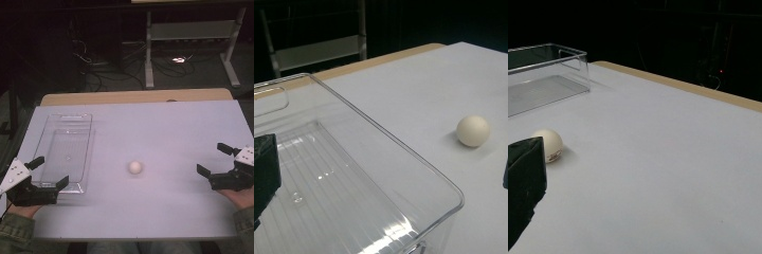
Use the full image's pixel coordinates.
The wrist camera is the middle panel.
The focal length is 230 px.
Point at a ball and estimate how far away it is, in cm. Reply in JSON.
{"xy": [474, 129], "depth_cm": 27.8}
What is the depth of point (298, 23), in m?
1.662
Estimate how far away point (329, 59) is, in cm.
189.3
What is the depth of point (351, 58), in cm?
210.6
